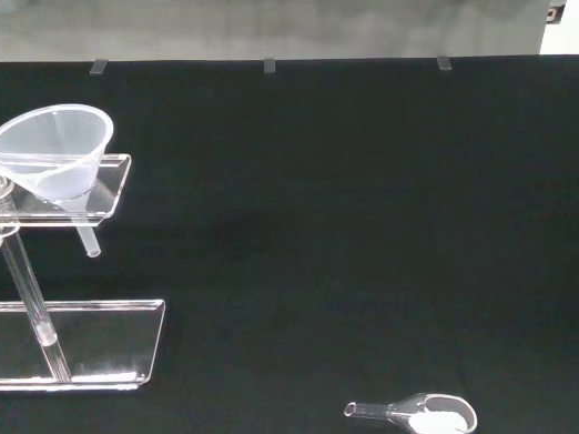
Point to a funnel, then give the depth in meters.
(x=50, y=157), 0.527 m
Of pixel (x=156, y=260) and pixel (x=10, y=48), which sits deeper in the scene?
Pixel (x=10, y=48)
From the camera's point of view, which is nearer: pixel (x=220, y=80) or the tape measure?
Not in this picture
